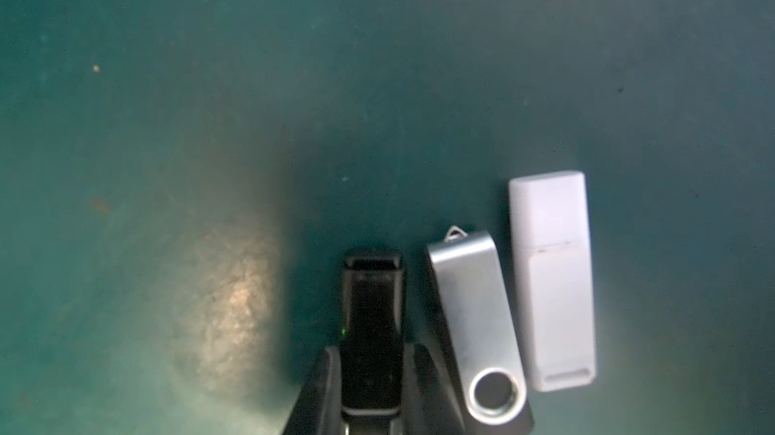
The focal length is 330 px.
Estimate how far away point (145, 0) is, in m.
0.082
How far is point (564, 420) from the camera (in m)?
0.102
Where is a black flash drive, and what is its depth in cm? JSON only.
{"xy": [372, 308], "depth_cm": 8.4}
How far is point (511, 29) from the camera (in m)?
0.088
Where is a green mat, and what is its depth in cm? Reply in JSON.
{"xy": [90, 159], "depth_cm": 8.6}
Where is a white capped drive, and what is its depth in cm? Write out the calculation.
Pixel: (552, 281)
Opposite edges: (545, 174), (562, 389)
Span in the image = sqrt((562 - 545)^2 + (389 - 174)^2) = 216 px
Physical span: about 5.5 cm
Distance from the camera = focal length * physical span / span in the image = 330 * 5.5 / 216 = 8.4 cm
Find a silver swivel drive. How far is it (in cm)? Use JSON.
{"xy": [474, 312], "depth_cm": 8.6}
